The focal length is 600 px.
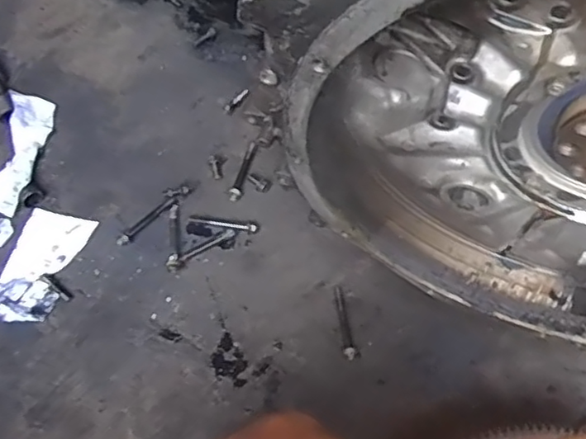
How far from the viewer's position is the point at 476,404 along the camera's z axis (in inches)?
31.38

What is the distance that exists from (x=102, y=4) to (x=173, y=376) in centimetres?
64.6

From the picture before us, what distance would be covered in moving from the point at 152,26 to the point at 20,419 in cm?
63.2

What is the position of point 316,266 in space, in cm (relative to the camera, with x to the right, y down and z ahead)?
(3.4, 6.7, 86.7)

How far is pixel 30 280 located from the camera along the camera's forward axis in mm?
825

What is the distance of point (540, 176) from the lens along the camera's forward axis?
562 millimetres

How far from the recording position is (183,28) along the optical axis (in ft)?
3.304

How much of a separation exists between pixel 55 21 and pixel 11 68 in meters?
0.121

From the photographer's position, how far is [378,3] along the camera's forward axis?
1.110ft

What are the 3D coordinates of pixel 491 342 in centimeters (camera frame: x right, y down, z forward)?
(27.2, 16.8, 82.8)

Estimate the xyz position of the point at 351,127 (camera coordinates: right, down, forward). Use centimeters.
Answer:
(5.8, -9.0, 59.1)

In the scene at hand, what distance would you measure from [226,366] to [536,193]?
1.471 ft

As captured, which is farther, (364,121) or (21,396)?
(21,396)

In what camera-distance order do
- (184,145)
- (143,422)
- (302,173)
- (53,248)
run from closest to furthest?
(302,173) < (143,422) < (53,248) < (184,145)

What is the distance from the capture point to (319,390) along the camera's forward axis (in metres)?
0.794

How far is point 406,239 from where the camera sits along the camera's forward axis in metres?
0.681

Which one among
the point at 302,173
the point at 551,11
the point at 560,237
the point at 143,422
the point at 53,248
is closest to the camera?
the point at 551,11

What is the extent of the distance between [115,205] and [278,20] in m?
0.578

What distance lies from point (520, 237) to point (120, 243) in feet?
1.734

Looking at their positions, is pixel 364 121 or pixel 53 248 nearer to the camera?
pixel 364 121

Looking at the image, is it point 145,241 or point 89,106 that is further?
point 89,106

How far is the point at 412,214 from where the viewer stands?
0.689 metres

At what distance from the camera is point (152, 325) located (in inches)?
32.15
